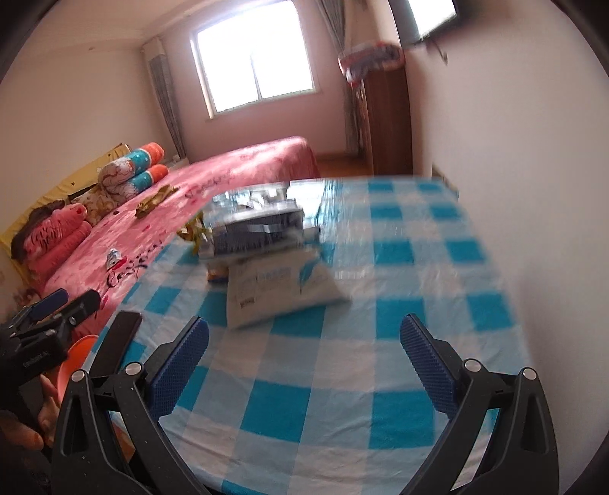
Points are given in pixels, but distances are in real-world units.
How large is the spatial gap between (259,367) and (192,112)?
3328mm

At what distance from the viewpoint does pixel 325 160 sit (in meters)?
2.571

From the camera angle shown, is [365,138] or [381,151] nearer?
[381,151]

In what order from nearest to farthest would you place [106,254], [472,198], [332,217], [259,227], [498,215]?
[259,227] < [332,217] < [498,215] < [472,198] < [106,254]

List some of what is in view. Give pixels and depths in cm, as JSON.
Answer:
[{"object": "cartons", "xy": [259, 232], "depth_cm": 29.6}, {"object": "white packet", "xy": [280, 291], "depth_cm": 26.7}]

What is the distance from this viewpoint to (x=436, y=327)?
0.702ft

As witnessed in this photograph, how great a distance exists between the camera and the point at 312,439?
5.96 inches

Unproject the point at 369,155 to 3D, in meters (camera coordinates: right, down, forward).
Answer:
(0.506, -0.776, 1.728)

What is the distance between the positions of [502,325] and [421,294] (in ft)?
0.369

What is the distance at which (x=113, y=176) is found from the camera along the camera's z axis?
1488 millimetres

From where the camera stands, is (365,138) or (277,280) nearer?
(277,280)

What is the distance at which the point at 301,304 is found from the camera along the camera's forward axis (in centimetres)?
25.8

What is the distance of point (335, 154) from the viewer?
261.4cm

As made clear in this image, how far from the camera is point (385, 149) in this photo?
4.980 feet

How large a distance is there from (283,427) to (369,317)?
0.145 meters

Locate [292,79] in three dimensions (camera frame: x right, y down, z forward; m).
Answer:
(-0.160, -2.012, 2.184)

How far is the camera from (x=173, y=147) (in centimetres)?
266.2

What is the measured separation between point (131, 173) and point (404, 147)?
2.281m
